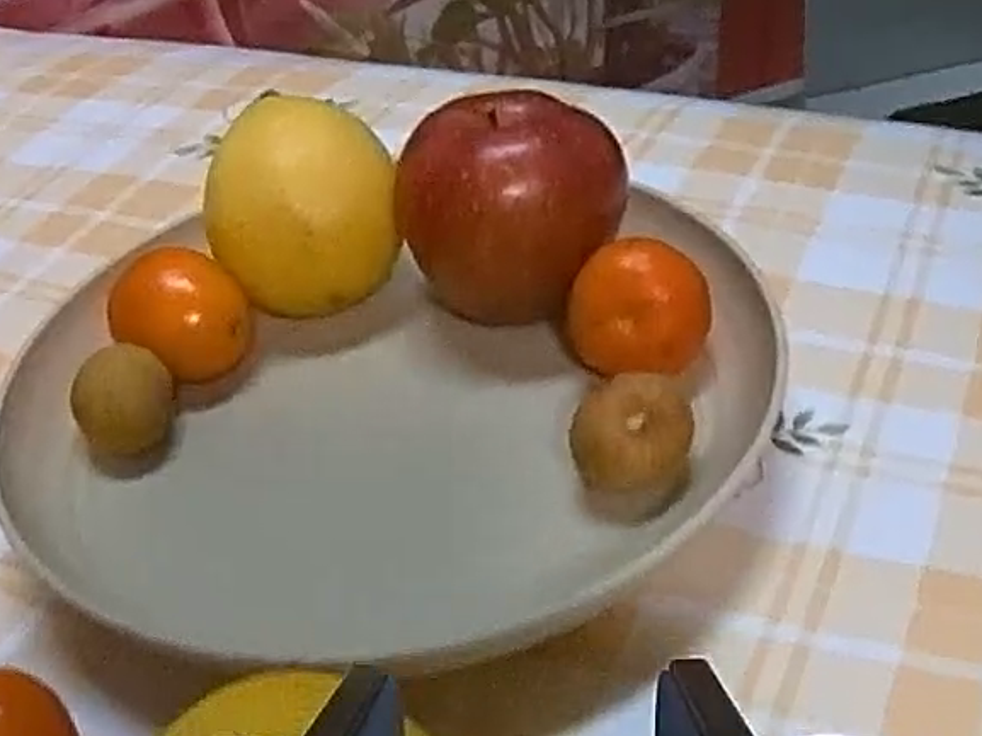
Question: Drawing a vertical line through the lemon at pixel x=298, y=198, how many of the tangerine at pixel x=639, y=305 and the lemon at pixel x=298, y=198 lie strictly to its left in the picture: none or one?
Answer: none

Question: If a wiper moved leftward across the whole photo, which would it pass later, the reddish-brown apple at pixel x=506, y=176 or the lemon at pixel x=298, y=198?
Answer: the lemon

